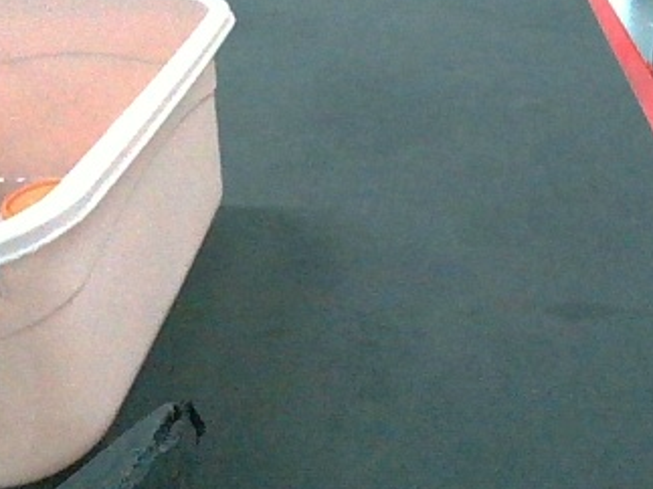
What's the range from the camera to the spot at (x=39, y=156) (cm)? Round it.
About 59cm.
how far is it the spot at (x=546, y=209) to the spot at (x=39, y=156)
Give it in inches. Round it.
I'd say 14in.
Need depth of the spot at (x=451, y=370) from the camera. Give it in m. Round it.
It's about 0.43m away.
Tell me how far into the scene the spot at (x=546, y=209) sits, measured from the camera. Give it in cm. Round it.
58cm or so.
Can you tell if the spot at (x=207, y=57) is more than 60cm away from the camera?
No.
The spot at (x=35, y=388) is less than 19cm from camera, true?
No.
